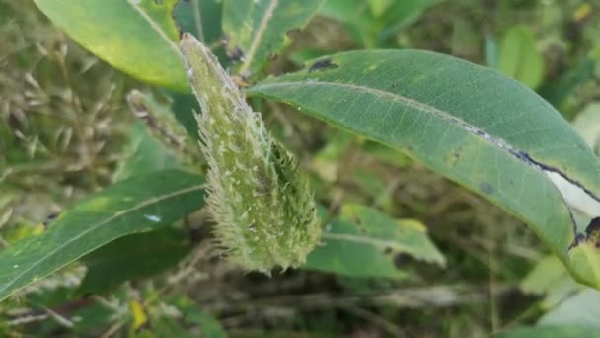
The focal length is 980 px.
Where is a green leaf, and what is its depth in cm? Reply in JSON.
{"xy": [371, 244], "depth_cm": 49.1}
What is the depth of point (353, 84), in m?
0.349
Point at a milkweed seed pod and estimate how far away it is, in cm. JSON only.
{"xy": [248, 174], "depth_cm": 34.9}
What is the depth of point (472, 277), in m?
0.664
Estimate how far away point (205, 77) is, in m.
0.330
